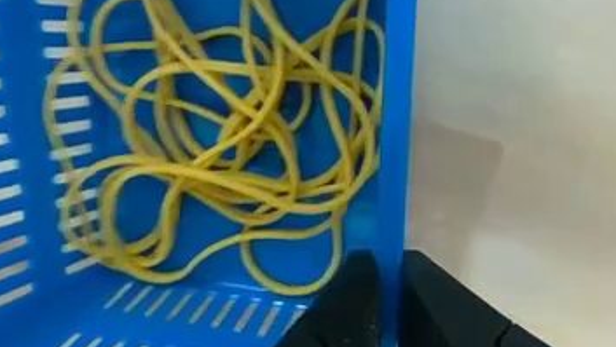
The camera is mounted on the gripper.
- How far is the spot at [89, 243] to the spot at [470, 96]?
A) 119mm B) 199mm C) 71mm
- A
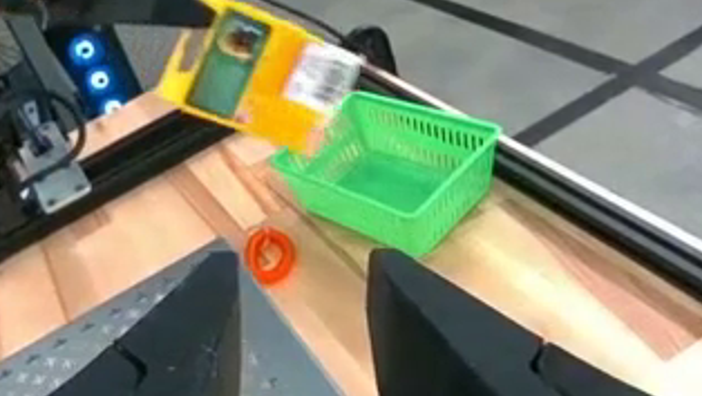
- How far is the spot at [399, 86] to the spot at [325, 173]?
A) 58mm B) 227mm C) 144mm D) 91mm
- C
